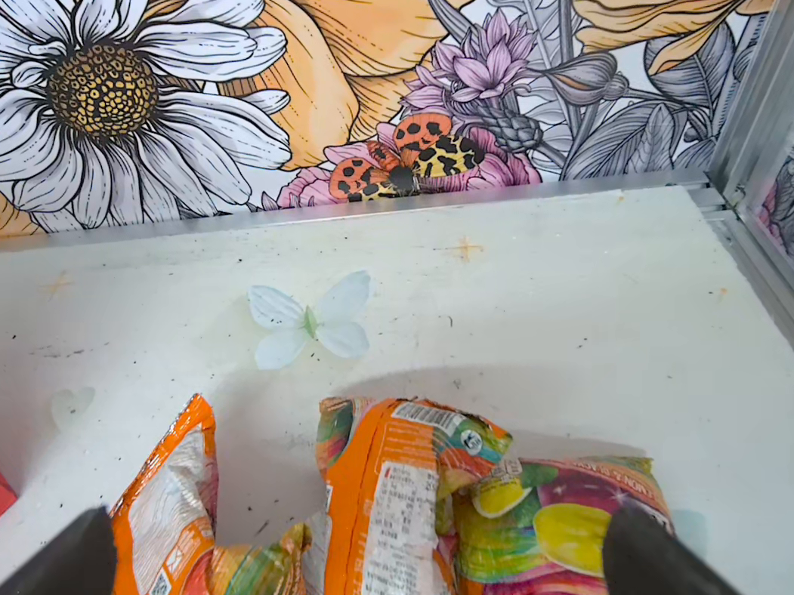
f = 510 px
[request] Which image half, left or right, should the arm drop a lid in so it shares a side with the yellow-green multicoloured packet near column 552, row 535?
[reply] right
[request] As the wrist camera sees it, which direction, right or left, takes the gripper away from contact with the yellow-green multicoloured packet near column 552, row 535?
[reply] left
